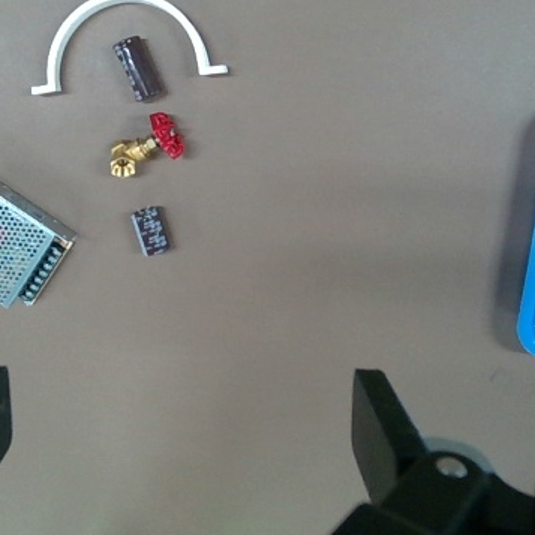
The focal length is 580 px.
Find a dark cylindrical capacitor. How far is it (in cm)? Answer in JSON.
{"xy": [131, 51], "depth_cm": 57.7}
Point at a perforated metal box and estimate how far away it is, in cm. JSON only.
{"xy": [5, 246], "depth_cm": 60.5}
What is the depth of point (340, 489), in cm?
66.5
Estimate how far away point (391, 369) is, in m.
0.64
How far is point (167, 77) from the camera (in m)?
0.61
